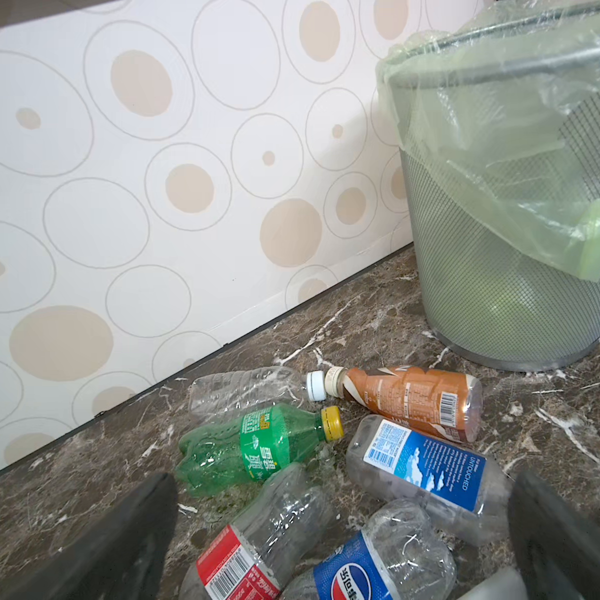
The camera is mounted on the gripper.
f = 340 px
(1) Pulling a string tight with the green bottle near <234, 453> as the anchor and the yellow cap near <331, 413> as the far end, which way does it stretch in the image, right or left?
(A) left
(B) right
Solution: B
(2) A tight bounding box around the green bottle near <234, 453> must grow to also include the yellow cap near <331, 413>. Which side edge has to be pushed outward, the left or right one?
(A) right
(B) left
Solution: A
